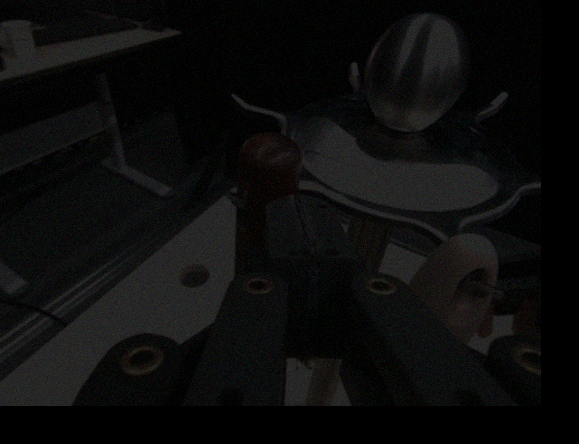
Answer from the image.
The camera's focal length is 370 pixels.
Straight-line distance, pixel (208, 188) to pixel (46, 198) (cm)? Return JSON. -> {"value_cm": 79}
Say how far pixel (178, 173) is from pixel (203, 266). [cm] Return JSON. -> {"value_cm": 149}
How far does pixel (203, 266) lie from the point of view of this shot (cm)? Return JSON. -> {"value_cm": 60}
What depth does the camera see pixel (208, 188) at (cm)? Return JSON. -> {"value_cm": 190}
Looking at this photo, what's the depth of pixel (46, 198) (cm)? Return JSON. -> {"value_cm": 177}
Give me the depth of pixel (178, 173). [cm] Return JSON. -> {"value_cm": 201}
